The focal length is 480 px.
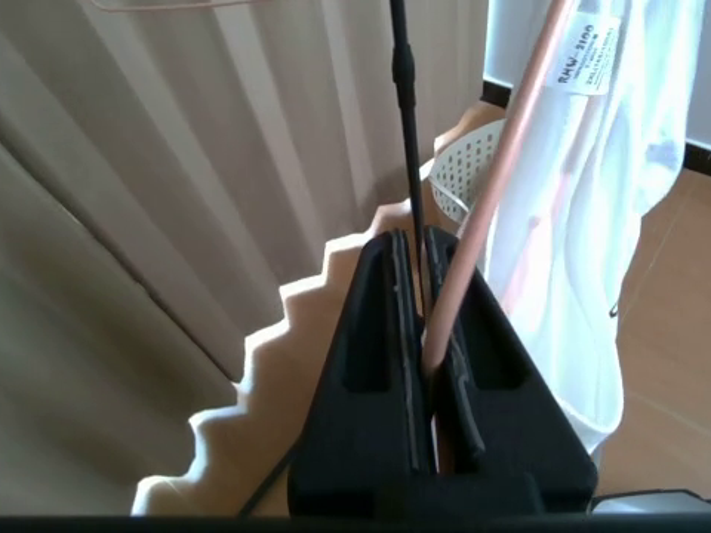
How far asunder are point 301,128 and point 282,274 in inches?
14.94

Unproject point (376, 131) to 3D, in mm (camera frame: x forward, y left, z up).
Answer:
(1221, -55, 347)

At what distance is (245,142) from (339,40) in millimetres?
296

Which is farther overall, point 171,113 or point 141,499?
point 141,499

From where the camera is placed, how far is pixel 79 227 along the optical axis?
2.657ft

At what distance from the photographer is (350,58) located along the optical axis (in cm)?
104.2

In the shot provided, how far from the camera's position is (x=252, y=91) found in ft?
3.007

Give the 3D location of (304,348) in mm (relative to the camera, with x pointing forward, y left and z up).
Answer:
(1338, 141, -225)

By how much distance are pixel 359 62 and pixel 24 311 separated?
80.7 centimetres

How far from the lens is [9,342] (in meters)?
0.802

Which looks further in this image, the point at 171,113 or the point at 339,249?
the point at 339,249

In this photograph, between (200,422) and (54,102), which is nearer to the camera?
(54,102)

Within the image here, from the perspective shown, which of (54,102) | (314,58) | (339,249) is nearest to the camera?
(54,102)

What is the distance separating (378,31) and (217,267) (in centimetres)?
62.8

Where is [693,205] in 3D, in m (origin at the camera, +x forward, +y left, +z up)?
(1.562, -1.143, 0.209)

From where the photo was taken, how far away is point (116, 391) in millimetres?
1016

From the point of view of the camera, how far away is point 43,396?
0.890 meters

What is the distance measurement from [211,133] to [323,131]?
28.2 centimetres

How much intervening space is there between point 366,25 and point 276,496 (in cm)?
108.4

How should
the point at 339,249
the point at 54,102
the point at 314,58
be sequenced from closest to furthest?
the point at 54,102
the point at 314,58
the point at 339,249

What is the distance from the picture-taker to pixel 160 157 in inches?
33.68

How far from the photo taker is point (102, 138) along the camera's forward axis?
76.9 cm

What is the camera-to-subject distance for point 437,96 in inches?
52.73
